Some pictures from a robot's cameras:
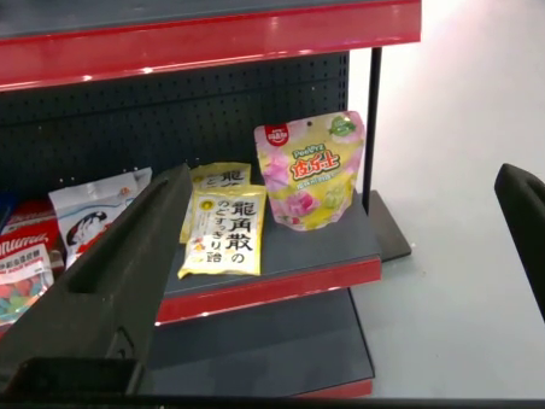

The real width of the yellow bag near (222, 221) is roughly 117 millimeters.
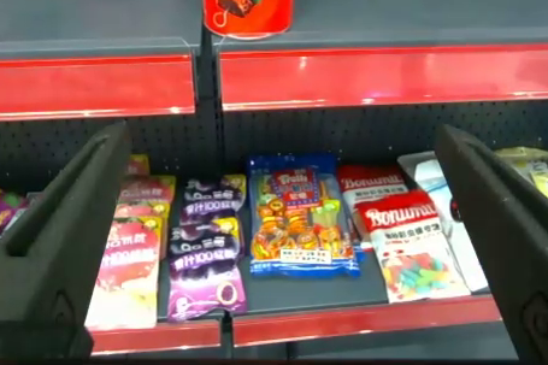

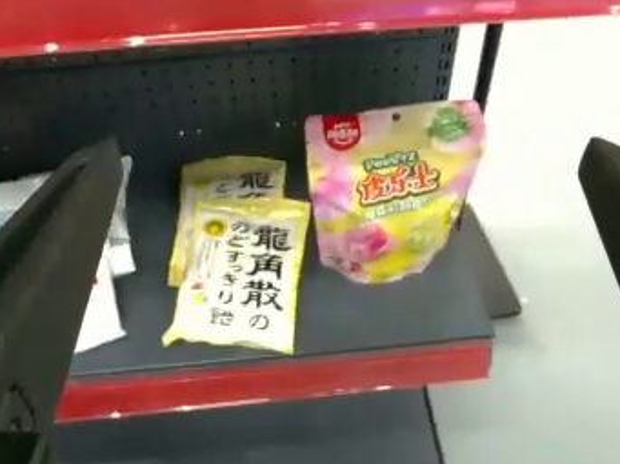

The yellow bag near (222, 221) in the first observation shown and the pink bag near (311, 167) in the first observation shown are 190 millimeters apart.
